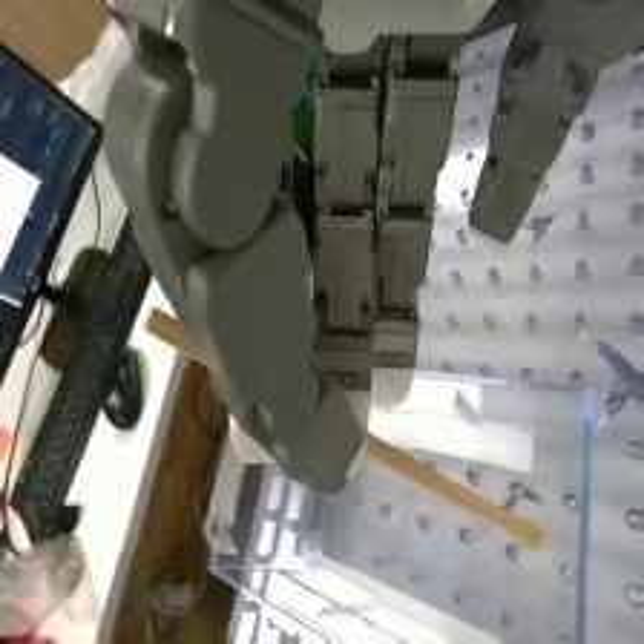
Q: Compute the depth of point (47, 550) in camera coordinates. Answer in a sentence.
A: From the lens, point (47, 550) is about 54.5cm away.
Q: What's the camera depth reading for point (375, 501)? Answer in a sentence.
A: The distance between the lens and point (375, 501) is 25.7cm.
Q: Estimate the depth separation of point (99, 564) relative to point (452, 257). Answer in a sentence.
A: The distance from the camera to point (99, 564) exceeds that to point (452, 257) by 23.2cm.
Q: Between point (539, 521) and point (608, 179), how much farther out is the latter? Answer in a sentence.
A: Along the optical axis, point (608, 179) is offset behind point (539, 521) by 4.1cm.
